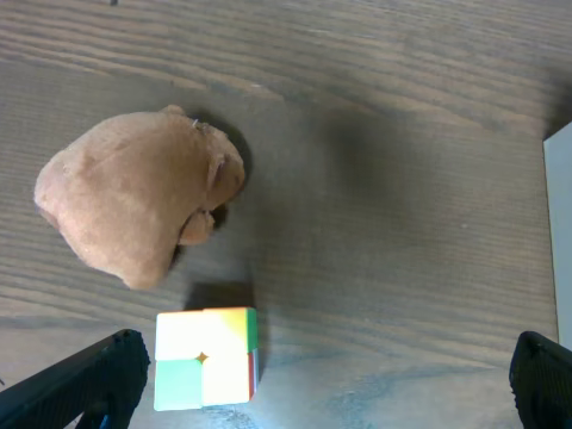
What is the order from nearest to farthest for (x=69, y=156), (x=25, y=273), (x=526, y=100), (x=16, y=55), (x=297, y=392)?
1. (x=69, y=156)
2. (x=297, y=392)
3. (x=25, y=273)
4. (x=526, y=100)
5. (x=16, y=55)

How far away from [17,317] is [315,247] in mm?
202

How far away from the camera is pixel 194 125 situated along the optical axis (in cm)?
22.5

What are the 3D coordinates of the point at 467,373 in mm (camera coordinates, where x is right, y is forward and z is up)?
(123, 249, -108)

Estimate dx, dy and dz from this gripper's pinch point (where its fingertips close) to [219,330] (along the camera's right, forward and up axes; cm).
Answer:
(-4.4, 11.9, -2.9)

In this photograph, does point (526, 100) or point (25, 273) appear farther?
point (526, 100)

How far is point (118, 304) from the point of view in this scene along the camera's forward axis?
0.886ft

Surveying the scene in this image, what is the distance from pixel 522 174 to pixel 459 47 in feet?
0.397

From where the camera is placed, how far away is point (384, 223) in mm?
278

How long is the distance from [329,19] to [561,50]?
20.3cm

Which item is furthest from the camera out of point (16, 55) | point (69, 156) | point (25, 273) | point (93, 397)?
point (16, 55)

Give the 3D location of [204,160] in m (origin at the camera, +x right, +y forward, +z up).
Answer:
(-0.045, 0.225, 0.031)

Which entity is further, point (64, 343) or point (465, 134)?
point (465, 134)

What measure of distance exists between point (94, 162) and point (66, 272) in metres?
0.110

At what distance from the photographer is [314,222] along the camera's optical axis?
0.918 ft

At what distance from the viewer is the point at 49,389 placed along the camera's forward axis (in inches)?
2.87

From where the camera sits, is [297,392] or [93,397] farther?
[297,392]

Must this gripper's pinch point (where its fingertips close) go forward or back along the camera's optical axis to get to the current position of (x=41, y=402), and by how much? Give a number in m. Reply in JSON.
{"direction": "back", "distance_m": 0.024}

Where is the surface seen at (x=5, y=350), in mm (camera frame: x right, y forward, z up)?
(-179, 265, -88)

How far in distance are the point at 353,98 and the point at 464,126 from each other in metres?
0.091

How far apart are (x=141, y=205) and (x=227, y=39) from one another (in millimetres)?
181

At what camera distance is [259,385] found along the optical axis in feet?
0.832

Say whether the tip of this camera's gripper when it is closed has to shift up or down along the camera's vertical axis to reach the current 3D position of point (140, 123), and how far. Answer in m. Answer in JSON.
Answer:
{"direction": "up", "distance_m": 0.083}

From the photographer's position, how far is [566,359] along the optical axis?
0.230 feet

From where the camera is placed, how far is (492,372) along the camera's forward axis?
0.249 meters

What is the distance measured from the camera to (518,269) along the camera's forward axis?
26.6 centimetres

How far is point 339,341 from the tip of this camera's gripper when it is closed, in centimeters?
17.4
